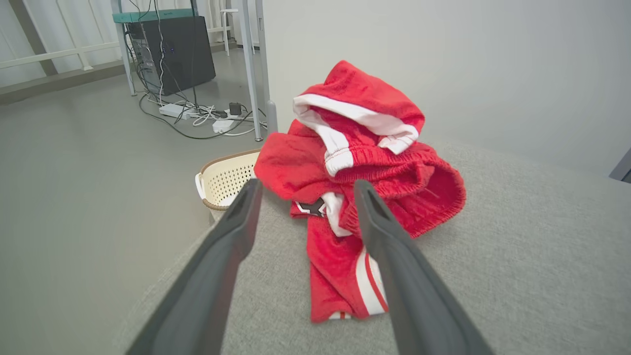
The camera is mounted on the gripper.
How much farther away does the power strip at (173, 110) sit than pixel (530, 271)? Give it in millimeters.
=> 1362 mm.
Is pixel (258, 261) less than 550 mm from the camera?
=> Yes.
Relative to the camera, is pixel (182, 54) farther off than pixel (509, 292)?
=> Yes.
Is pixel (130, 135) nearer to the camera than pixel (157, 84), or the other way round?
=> Pixel (130, 135).
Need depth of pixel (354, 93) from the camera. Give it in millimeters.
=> 192 mm.
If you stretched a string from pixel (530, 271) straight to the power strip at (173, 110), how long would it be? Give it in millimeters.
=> 1811 mm.
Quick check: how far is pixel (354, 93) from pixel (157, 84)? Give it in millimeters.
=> 1865 mm.
